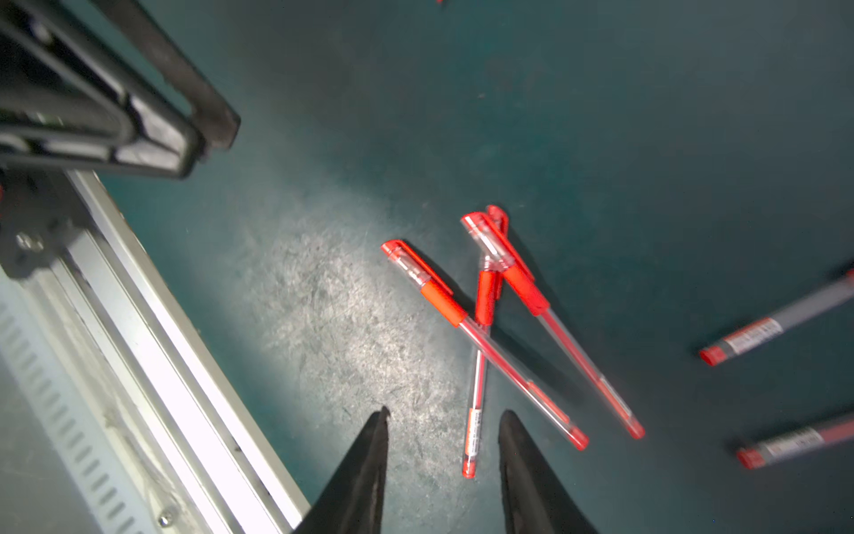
The pen at (404, 258) lies ahead of the gripper tips, along the gripper axis, by 10 cm.
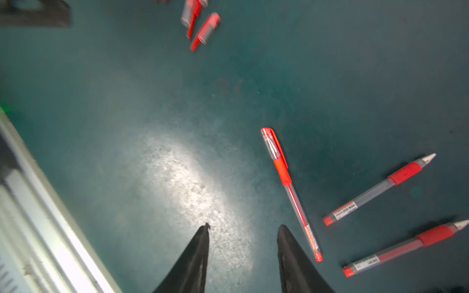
The red cap at (347, 270) lies ahead of the gripper tips, along the gripper axis, by 4 cm.
